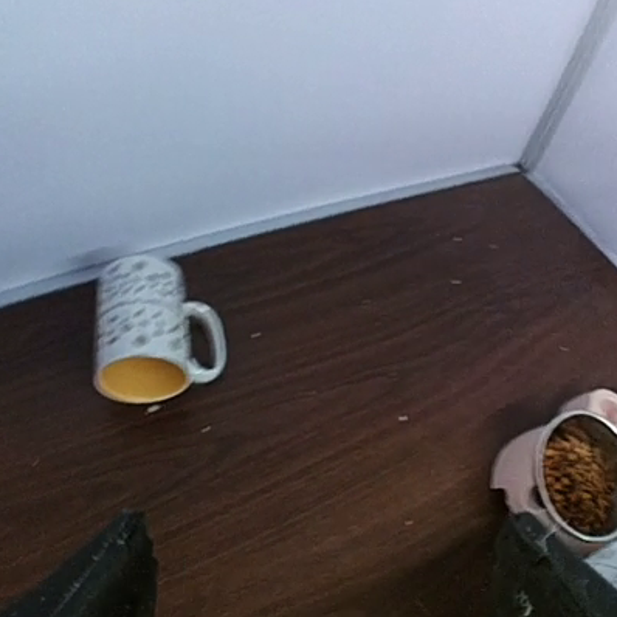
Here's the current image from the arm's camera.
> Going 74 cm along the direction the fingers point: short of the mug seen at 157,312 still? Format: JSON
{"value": false}
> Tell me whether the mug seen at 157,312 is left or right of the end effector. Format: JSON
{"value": "left"}
